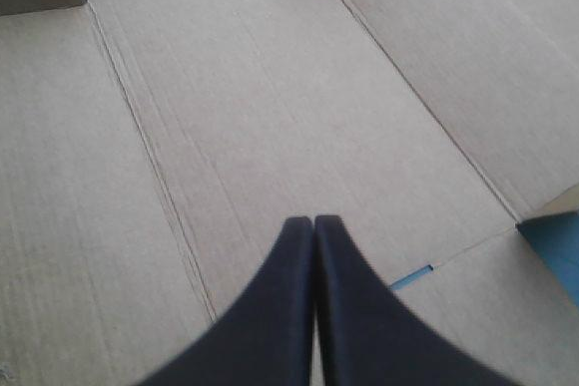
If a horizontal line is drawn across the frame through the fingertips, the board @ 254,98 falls above it.
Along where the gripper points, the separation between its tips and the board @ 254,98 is 206mm.
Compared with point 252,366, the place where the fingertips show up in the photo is higher.
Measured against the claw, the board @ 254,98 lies left.
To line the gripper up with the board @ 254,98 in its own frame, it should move 35mm to the left and 28mm down.
